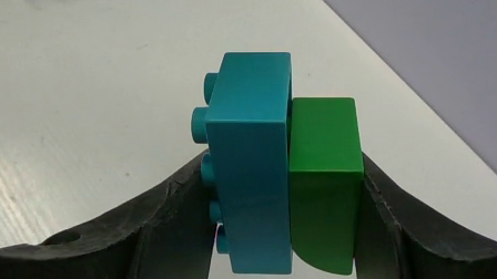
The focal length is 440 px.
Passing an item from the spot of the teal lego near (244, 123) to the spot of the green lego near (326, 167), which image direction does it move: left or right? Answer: right
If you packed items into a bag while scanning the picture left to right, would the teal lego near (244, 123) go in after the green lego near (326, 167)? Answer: no
